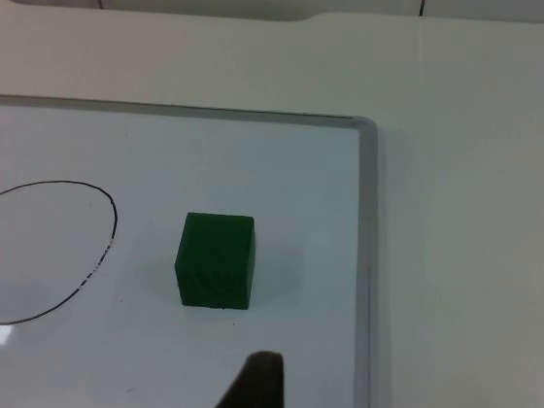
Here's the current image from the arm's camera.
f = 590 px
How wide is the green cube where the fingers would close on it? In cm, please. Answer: Around 5.2 centimeters.
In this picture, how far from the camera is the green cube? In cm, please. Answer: Around 39.8 centimeters.
